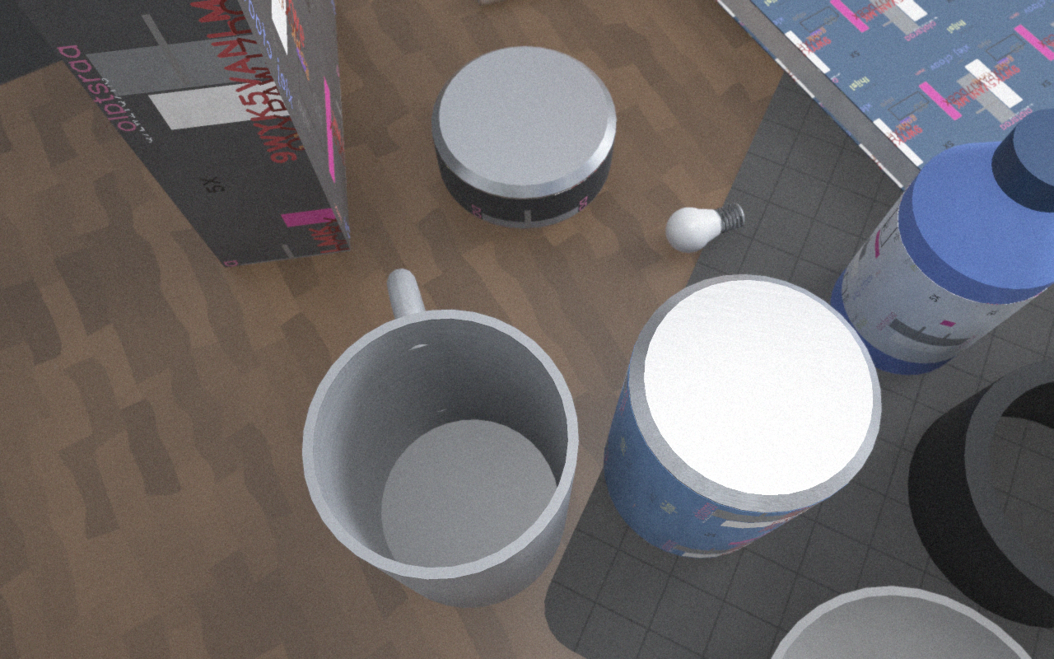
- the can at (738, 414) depth (from camera): 9.1 inches
- the bulb at (701, 226) depth from viewpoint: 14.1 inches
- d_depth(the mug at (444, 451), the bottle at (956, 251)): 2.6 inches
